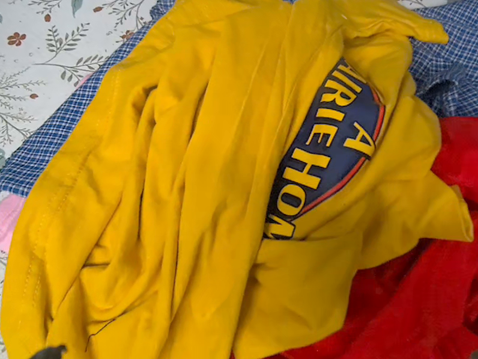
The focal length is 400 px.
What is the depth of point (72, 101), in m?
0.327
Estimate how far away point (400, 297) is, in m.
0.250
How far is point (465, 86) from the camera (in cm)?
35.2
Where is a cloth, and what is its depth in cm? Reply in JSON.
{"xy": [146, 278], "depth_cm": 25.1}
